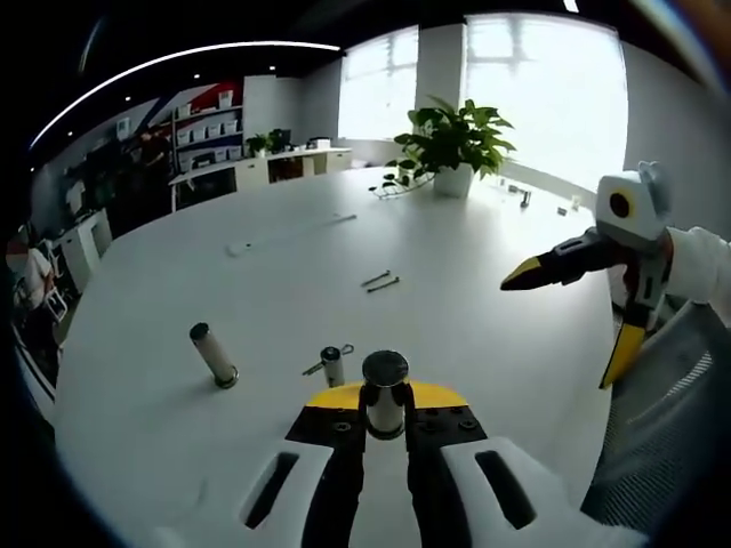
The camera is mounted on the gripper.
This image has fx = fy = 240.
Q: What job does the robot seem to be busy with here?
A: Handling metal pins on a table
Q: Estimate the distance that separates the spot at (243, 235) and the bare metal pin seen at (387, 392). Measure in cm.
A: 47.4
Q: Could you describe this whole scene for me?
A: A robot gripper with black and yellow fingers is working over a white table that has a few metal pins and small pieces of hardware on it. A second gripper with similar colours is at the right, and a leafy potted plant sits at the far side of the table. Behind it are bright windows, shelves and a counter in what looks like an office or workshop.
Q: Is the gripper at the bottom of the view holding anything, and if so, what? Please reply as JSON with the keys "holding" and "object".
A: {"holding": true, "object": "metal pin with a flat round head"}
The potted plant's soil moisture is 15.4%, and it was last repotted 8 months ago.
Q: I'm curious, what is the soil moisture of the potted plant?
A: The potted plant's soil moisture is 15.4%.
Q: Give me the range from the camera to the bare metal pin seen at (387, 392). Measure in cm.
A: 9.7
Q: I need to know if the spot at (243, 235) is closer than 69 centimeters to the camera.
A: yes
